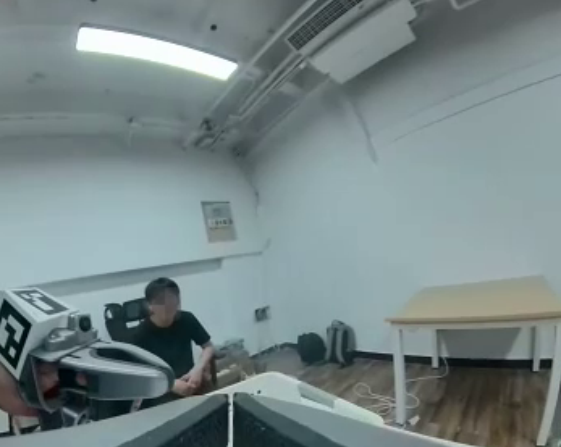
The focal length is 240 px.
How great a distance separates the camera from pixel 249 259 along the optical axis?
11.218 feet

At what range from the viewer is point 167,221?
8.976 ft

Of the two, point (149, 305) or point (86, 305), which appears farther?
point (86, 305)

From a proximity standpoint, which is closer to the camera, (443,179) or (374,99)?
(443,179)

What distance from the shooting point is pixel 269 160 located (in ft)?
11.572

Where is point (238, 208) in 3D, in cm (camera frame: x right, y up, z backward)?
(-59.2, 21.7, -350.7)

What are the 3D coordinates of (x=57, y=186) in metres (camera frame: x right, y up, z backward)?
(-2.298, 0.520, -1.977)

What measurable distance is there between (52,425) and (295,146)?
334.6 cm

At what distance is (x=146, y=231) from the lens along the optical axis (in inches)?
99.59

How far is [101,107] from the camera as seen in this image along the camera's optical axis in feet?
6.933

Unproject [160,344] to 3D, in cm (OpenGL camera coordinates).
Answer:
(-70.6, -71.5, -122.3)

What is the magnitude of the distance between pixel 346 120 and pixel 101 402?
9.954ft

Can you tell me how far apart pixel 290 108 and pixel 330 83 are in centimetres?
56.4

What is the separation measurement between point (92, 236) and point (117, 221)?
0.315m

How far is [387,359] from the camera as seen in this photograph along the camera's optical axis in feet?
7.593

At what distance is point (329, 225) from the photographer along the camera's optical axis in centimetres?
289.6

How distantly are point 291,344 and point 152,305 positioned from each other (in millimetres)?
2502

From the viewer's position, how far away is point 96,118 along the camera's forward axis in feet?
6.881

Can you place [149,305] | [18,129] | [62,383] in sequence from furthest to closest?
1. [18,129]
2. [149,305]
3. [62,383]

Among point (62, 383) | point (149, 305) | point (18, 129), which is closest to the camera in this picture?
point (62, 383)

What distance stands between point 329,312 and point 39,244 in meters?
3.301

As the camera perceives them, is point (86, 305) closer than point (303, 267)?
Yes

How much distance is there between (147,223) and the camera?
2.567 m
